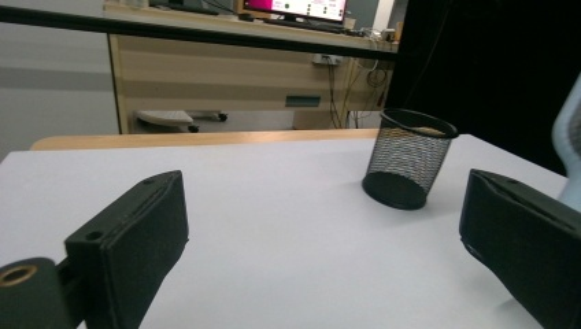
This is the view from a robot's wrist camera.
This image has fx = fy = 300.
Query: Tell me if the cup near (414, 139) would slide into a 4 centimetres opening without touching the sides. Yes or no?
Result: No.
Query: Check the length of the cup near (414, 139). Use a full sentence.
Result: The physical length of the cup near (414, 139) comes to roughly 12.3 centimetres.
